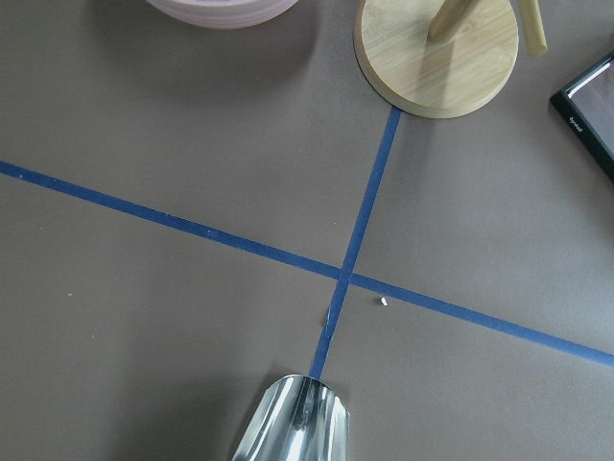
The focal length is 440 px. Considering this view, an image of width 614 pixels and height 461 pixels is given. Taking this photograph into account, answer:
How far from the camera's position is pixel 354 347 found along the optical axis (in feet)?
1.23

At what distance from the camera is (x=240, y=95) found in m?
0.39

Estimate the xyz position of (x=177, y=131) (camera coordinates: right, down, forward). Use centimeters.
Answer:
(-11.3, -8.5, 38.3)

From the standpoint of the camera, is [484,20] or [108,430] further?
[484,20]

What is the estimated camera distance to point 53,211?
0.37m

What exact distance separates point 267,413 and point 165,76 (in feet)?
0.97

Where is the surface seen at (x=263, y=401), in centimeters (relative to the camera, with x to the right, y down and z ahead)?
(-3.6, 13.8, 35.5)

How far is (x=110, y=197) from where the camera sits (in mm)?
374

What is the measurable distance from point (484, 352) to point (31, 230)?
1.302 feet

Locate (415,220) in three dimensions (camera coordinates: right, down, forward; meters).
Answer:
(0.094, -0.008, 0.389)

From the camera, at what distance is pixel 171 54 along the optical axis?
1.279 feet

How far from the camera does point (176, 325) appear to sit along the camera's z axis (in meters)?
0.37

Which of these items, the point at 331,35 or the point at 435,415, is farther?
the point at 331,35

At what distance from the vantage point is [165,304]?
0.37 meters

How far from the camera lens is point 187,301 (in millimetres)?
370

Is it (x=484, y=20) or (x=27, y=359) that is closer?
(x=27, y=359)

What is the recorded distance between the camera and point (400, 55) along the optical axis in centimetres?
39.1

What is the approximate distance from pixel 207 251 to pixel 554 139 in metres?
0.33

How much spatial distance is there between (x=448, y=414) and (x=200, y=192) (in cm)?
28.2

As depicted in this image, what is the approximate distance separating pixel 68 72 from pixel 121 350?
0.24 metres
